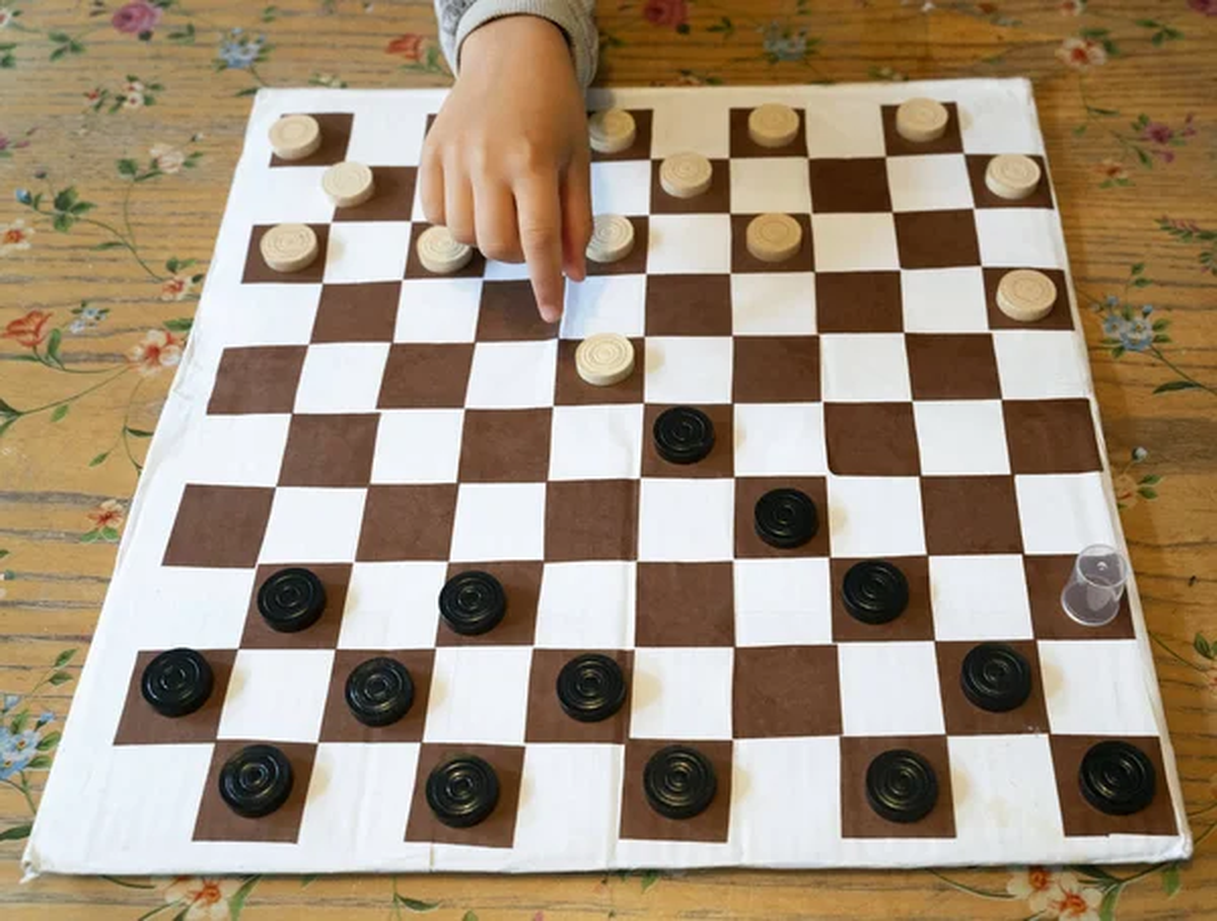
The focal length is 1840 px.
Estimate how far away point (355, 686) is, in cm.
65.2
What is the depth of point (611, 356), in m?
0.734
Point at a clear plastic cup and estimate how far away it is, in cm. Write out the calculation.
Position in the image: (1096, 585)
Edge pixels: (1084, 623), (1108, 546)
Size in pixels = √((1108 - 1084)² + (623 - 546)²) = 81 px
Physical size ≈ 2.9 cm
Depth = focal length × physical size / size in pixels = 1840 × 2.9 / 81 = 65.9 cm
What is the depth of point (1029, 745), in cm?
63.6
